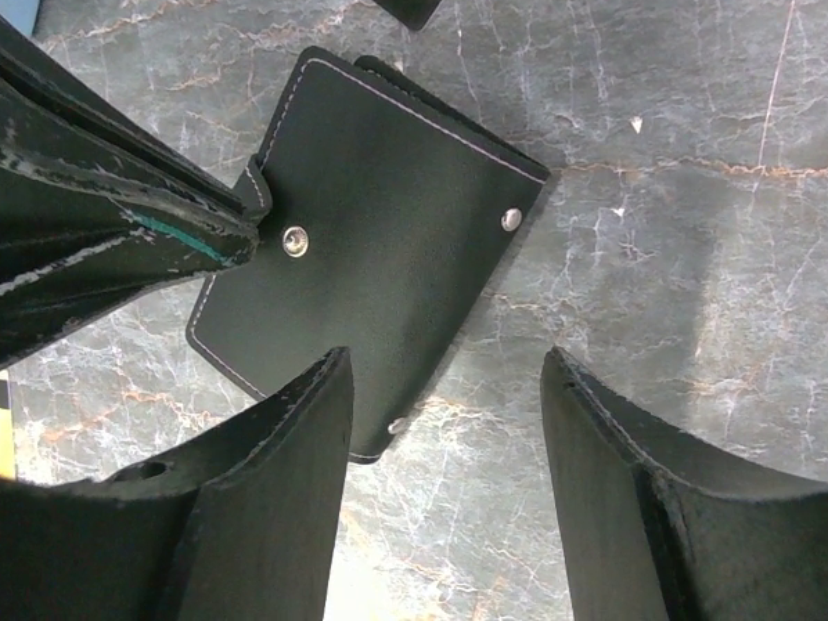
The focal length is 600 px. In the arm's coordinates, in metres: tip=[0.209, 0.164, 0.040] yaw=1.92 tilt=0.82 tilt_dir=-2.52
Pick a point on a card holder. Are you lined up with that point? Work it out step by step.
Card holder: at (396, 192)
Going straight down, the gripper lands at: (479, 334)
Error right in the image ~ -0.021 m
Error up in the image ~ 0.043 m
Image right, in the arm's axes = (cos(yaw), sin(yaw)) = (cos(1.92), sin(1.92)) = (-0.342, 0.940)
Image up, in the arm's axes = (-sin(yaw), cos(yaw)) = (-0.940, -0.342)
Move = error right * image right + error up * image up = -0.021 * (-0.342, 0.940) + 0.043 * (-0.940, -0.342) = (-0.033, -0.034) m
Target = tip + move = (0.209, 0.164) + (-0.033, -0.034) = (0.176, 0.130) m
Length of the move = sqrt((-0.033)**2 + (-0.034)**2) = 0.047 m
Lined up (within 0.02 m)? 0.047 >= 0.02, so no
